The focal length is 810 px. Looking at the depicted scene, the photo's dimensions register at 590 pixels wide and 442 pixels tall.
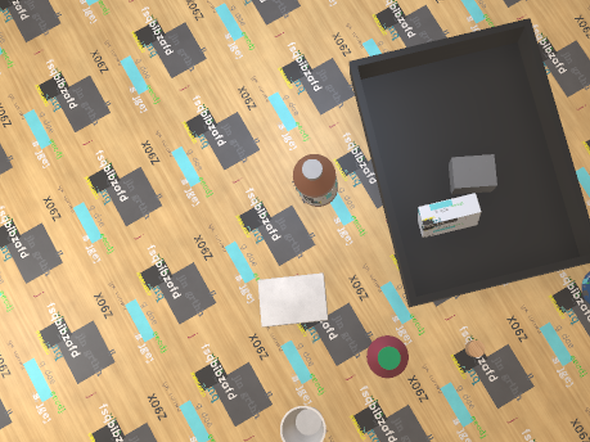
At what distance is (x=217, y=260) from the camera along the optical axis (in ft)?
4.393

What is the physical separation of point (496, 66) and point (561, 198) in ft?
0.811

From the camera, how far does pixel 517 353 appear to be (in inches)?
50.13

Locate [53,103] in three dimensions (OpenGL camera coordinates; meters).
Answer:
(-0.408, 0.200, -1.404)

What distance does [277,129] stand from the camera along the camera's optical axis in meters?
1.362

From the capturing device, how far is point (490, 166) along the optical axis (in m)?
1.262

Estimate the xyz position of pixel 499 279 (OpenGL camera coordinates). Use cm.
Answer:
(31.1, -8.9, -121.9)

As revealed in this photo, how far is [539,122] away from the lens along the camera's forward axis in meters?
1.321

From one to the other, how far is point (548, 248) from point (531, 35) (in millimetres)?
344

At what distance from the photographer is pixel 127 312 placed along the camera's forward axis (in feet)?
4.395

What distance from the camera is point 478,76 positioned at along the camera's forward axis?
4.400 feet

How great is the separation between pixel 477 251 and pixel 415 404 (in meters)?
0.263

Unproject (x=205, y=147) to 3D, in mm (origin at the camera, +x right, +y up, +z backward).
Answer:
(-150, 124, -1369)

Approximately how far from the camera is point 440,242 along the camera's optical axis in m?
1.307

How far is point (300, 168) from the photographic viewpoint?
1.228 m

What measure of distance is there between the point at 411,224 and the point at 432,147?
0.439 feet
